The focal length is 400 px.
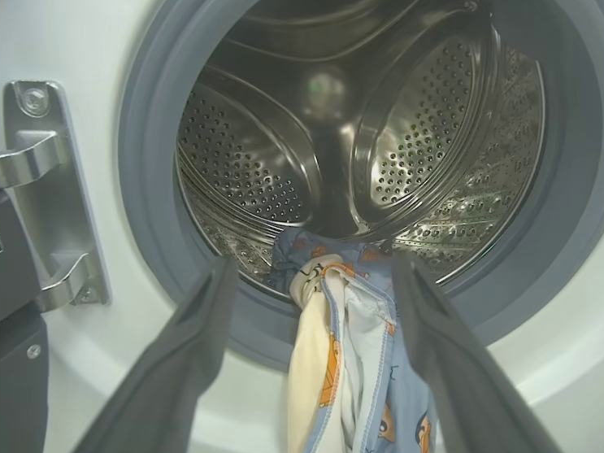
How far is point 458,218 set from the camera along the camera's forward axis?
0.580 meters

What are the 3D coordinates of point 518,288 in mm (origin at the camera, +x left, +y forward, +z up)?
(-174, 317, -50)

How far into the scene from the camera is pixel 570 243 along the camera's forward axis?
0.286m

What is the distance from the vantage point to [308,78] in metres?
0.524

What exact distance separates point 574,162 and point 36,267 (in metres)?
0.351

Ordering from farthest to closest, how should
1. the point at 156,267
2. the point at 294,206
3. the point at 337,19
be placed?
the point at 294,206 → the point at 337,19 → the point at 156,267

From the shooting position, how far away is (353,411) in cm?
29.7

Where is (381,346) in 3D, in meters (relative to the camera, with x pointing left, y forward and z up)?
(-0.062, 0.317, -0.094)

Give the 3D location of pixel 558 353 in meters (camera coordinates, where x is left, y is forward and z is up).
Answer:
(-0.226, 0.346, -0.112)

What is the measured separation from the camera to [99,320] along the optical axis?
0.284 m

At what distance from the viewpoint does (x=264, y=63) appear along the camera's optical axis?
0.510 meters

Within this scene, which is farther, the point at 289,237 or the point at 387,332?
the point at 289,237

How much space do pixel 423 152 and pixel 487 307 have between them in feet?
1.097

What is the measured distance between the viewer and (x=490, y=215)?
52.2cm

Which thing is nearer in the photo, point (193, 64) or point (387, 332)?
point (193, 64)

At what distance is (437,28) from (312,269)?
0.361 metres

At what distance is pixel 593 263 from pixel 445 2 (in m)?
0.360

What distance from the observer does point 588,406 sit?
1.199ft

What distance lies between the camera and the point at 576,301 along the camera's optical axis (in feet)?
1.051

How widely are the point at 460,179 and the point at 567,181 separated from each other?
327mm

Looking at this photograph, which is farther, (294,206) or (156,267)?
(294,206)

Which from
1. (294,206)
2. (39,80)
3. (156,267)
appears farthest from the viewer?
(294,206)

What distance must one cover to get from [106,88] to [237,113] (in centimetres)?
36.0
